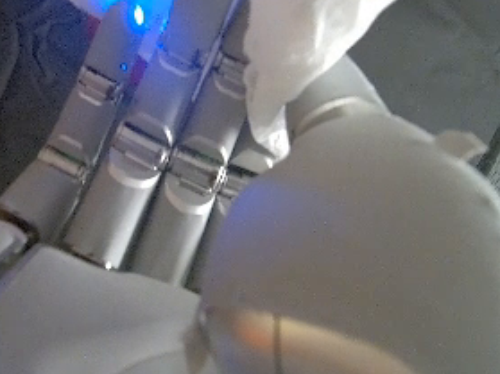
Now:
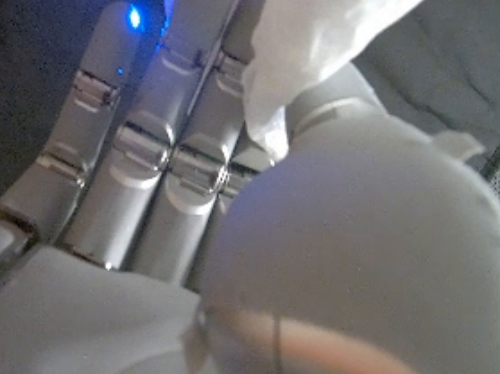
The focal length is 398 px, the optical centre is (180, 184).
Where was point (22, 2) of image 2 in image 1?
[18, 108]
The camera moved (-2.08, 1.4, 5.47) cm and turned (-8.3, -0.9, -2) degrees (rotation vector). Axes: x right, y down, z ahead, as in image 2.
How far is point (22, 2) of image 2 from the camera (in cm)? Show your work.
Match in image 1: (18, 108)
Lens distortion: small, but non-square pixels can throw off triangulation
Depth: about 41.7 cm
